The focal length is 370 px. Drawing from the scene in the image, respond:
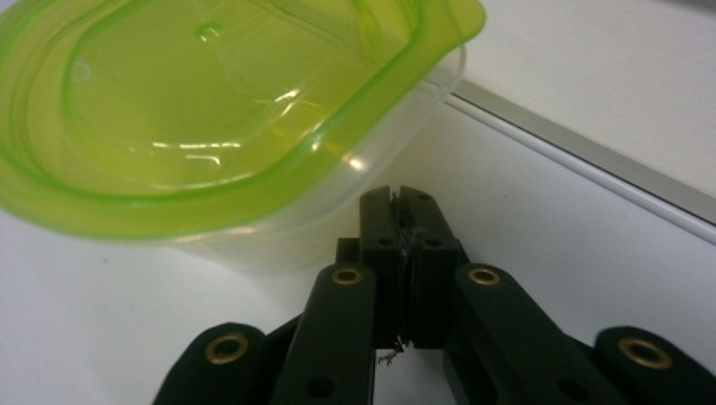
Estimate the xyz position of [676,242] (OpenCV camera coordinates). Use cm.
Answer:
(9.4, 1.2, 10.7)

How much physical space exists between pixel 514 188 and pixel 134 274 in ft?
0.423

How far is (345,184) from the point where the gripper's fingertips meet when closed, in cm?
1.7

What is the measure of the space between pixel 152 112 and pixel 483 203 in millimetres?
136

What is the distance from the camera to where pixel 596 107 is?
0.119 m

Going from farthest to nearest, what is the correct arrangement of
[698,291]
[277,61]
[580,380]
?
[277,61]
[698,291]
[580,380]

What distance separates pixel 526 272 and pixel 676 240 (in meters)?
0.046

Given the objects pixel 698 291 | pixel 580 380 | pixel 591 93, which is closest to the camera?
pixel 580 380

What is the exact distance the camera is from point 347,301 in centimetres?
6.5

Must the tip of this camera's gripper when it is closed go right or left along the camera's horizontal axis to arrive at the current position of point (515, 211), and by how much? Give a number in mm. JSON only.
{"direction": "right", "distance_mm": 42}

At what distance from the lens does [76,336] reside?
11.1 centimetres

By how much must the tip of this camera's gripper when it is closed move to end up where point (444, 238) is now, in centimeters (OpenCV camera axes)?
(1.0, 0.1, -3.5)

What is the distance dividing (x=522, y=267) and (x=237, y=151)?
0.100 m

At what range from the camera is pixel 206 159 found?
0.418ft

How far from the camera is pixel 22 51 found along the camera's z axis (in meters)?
0.182

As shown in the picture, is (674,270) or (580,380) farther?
(674,270)

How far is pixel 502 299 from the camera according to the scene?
64 mm

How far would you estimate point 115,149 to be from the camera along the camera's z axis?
0.139 m

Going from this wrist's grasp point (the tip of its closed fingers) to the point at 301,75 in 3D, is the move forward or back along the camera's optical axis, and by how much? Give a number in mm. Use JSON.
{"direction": "forward", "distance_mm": 42}

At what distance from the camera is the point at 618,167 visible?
4.42 inches

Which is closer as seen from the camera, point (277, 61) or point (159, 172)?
point (159, 172)

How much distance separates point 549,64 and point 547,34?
0.017 m

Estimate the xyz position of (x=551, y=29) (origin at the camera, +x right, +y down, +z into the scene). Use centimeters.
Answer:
(7.4, -6.6, 13.9)

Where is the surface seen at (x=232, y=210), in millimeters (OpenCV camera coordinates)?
(-37, 2, 109)

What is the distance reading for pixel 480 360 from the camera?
0.191ft

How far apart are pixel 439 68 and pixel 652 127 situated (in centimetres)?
7.2

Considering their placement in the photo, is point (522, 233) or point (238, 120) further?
point (238, 120)
